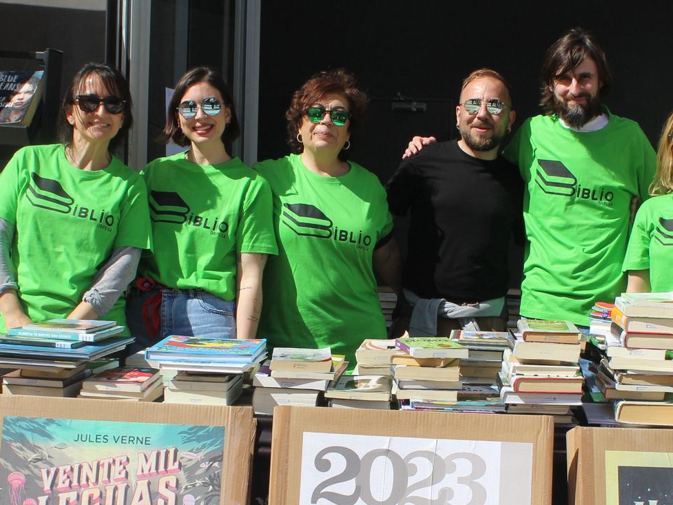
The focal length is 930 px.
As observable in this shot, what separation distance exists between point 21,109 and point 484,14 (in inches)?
176

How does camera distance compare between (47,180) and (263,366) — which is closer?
(263,366)

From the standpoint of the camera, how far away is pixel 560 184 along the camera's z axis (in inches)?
129

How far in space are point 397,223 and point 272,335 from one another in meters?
1.60

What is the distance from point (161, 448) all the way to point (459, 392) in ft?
2.71

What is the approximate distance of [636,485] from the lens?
216 centimetres

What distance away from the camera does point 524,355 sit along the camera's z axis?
8.23ft

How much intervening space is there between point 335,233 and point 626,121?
1175 millimetres

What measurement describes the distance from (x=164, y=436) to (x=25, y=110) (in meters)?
1.64

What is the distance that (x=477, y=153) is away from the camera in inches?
138

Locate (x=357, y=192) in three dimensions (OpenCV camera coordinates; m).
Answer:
(0.08, -0.21, 3.35)

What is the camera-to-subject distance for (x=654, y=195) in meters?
3.18

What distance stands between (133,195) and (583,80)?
5.33ft

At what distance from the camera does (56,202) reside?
3118 millimetres

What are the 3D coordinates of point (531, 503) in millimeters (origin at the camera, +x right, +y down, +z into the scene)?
(466, 601, 2159)

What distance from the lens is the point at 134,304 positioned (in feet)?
10.8

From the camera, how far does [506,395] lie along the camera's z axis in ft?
8.24

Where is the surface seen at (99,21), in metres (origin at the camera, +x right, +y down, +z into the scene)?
(-0.95, -0.92, 3.84)

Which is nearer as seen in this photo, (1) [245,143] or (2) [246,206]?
(2) [246,206]

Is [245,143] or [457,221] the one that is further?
[245,143]

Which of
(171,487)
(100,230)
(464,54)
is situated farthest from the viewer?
(464,54)

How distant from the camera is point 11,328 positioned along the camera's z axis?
2.81 metres

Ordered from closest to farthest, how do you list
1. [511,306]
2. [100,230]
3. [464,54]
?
[100,230] < [511,306] < [464,54]
